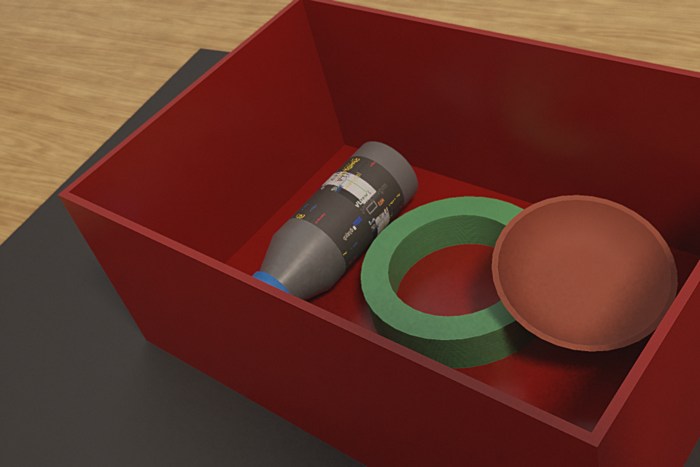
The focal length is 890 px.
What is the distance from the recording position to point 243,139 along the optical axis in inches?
21.54

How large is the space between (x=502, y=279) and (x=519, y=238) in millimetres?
29

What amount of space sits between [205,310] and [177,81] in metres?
0.361

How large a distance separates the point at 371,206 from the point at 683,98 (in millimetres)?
183

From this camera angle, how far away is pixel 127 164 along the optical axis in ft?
1.582

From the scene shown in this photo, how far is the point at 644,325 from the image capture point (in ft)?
1.403

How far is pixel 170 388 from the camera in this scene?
0.507 meters

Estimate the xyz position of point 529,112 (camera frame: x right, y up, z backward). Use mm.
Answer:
(99, 67, -492)

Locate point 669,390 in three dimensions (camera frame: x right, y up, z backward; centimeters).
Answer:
(12.2, -6.0, -34.0)

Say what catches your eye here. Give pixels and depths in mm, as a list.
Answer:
- bowl [584, 273]: 460 mm
- bottle [338, 222]: 510 mm

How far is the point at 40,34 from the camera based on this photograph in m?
2.313

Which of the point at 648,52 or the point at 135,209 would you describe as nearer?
the point at 135,209

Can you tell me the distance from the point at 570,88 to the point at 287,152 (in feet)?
0.650

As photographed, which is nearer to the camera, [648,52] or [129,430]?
[129,430]

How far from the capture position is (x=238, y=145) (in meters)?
0.545

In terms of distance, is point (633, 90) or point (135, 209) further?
point (135, 209)

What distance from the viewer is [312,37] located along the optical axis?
1.862 ft

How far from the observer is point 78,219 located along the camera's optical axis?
0.464 meters
